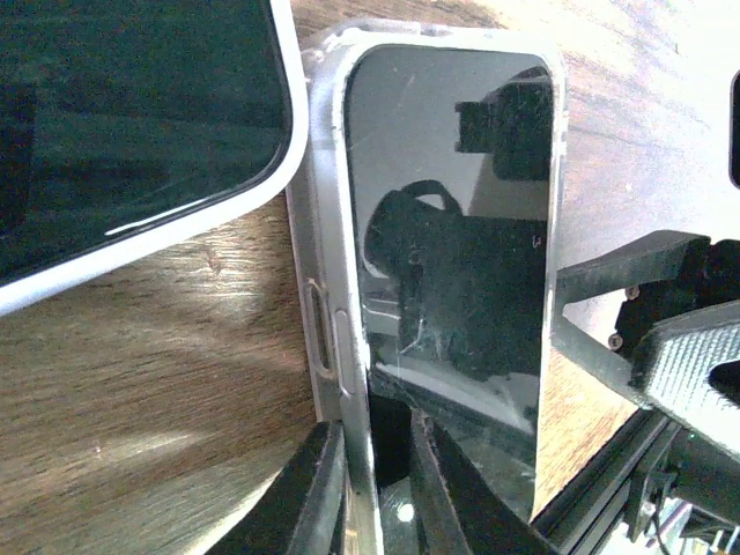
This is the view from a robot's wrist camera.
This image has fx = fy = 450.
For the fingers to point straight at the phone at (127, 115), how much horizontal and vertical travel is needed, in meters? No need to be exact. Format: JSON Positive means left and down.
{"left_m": 0.03, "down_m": -0.07}
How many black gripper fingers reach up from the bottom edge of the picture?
There are two black gripper fingers.
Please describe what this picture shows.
The picture shows a close view of flat devices with dark, glossy surfaces on a wooden surface, with black gripper fingers at the bottom and grey and black mechanical parts at the right.
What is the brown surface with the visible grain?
It is a wooden surface, such as a tabletop.
